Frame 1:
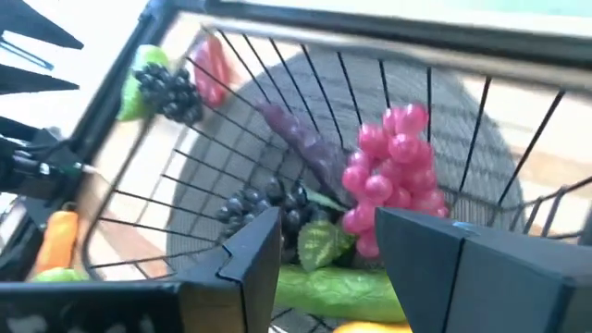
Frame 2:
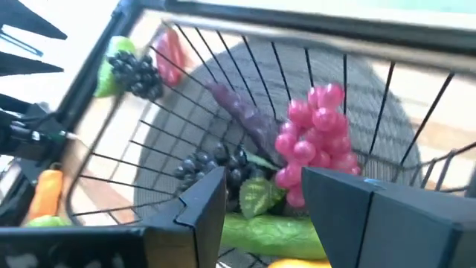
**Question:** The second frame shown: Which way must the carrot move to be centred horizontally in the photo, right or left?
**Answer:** right

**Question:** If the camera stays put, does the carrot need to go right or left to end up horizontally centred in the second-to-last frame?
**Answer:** right

